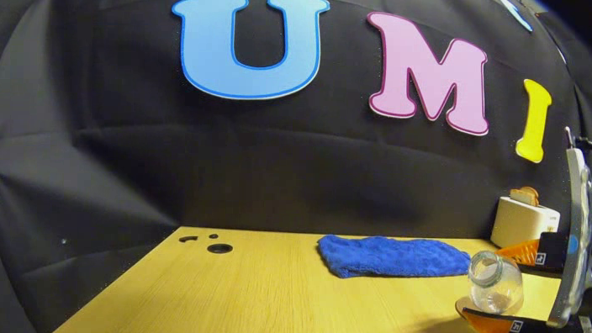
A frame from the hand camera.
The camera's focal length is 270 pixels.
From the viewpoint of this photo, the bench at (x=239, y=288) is 360 mm away.
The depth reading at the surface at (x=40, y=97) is 406 mm.
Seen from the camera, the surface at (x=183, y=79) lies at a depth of 516 mm.
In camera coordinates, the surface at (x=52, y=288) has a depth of 362 mm.
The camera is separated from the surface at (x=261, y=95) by 539 mm.
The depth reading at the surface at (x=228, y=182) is 587 mm.
